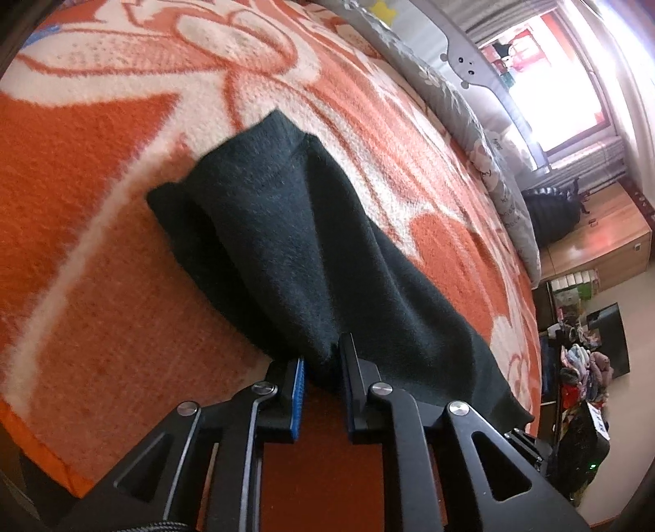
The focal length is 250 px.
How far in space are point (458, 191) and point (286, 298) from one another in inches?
23.34

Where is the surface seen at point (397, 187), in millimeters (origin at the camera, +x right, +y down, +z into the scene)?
(104, -121, 321)

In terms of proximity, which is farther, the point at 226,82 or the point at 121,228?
the point at 226,82

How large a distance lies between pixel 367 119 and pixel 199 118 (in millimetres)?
287

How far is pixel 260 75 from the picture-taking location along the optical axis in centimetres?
22.6

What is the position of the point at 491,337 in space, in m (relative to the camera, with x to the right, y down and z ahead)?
(0.322, 0.116, 0.388)

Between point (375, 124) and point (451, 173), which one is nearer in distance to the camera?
point (375, 124)

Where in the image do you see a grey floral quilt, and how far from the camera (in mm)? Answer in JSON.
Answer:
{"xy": [471, 115], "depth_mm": 758}

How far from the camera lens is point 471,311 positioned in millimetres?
351

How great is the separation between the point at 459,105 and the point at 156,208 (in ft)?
3.59

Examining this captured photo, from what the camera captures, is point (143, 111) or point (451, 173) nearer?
point (143, 111)

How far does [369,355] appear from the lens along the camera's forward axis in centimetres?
15.9

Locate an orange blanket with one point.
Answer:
(102, 286)

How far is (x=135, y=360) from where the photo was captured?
0.09 metres

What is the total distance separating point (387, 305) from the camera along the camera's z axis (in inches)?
6.50

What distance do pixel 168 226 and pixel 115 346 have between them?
6.9 centimetres

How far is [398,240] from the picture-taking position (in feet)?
0.90

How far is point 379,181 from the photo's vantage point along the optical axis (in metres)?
0.30

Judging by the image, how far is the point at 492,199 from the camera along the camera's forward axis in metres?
0.89
